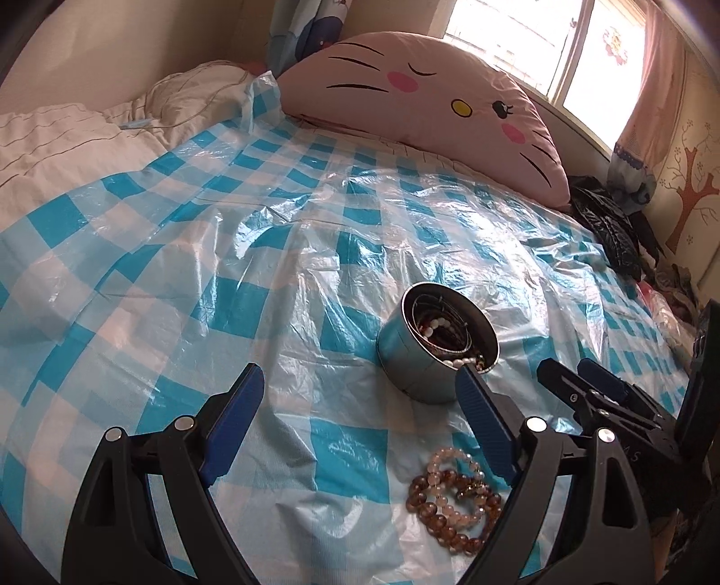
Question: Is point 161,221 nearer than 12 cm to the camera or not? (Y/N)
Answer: N

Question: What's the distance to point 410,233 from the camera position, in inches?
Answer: It's about 15.1 in away.

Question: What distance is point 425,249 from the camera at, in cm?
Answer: Roughly 36.9 cm.

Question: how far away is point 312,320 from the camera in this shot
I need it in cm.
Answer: 22.1 cm, roughly.

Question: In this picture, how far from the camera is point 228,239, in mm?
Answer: Approximately 261 mm.

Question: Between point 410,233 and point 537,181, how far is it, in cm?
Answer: They're about 70.1 cm apart.

